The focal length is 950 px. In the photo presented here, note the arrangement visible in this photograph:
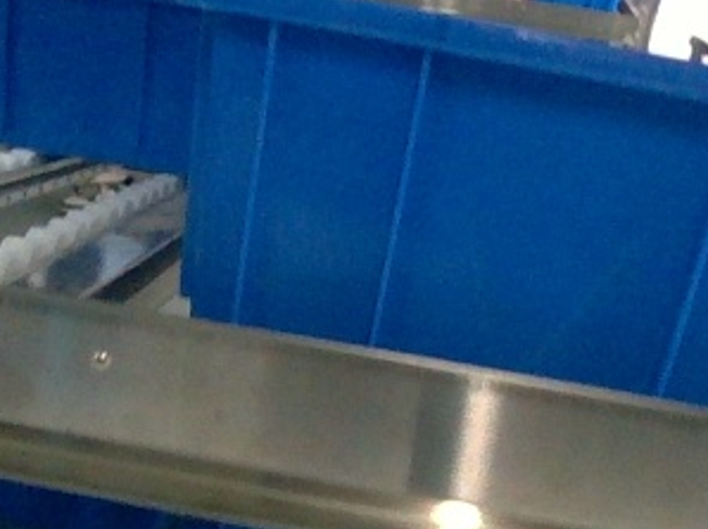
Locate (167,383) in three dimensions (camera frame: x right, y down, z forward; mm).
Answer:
(-84, 54, 431)

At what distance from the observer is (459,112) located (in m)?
0.42

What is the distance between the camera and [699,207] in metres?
0.41

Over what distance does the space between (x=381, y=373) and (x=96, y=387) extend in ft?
0.44

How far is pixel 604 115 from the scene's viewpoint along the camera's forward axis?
40.9 centimetres

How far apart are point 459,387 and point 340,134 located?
0.402ft

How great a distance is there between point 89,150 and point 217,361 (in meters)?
0.58

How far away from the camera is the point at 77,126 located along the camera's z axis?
939mm

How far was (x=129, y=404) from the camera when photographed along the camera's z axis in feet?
1.44

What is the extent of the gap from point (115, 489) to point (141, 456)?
0.02 metres

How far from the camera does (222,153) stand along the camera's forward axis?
1.431 ft

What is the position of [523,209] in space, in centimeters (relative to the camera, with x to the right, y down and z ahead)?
(7.5, -2.4, 42.4)

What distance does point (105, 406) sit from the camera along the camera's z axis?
440 millimetres

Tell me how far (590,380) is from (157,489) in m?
0.21

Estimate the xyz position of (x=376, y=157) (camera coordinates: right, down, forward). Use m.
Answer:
(0.010, -0.046, 0.426)

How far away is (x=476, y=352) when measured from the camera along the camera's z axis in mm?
446

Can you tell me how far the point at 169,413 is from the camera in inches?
17.19

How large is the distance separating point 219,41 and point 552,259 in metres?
0.17
